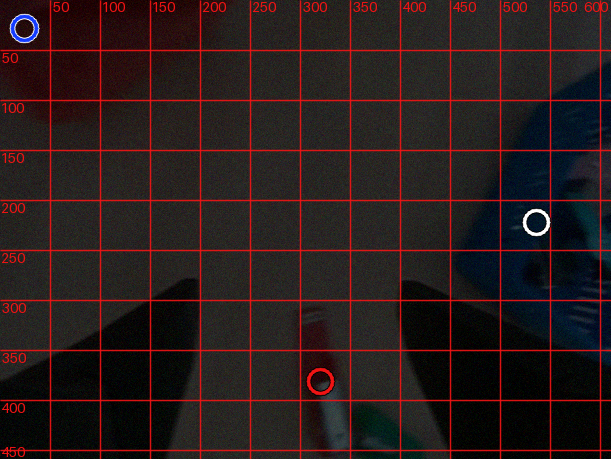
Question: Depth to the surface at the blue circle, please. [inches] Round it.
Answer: 7

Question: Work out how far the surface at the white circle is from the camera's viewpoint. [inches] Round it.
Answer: 8

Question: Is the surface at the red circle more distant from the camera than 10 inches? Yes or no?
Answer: no

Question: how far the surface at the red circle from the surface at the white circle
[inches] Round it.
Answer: 5

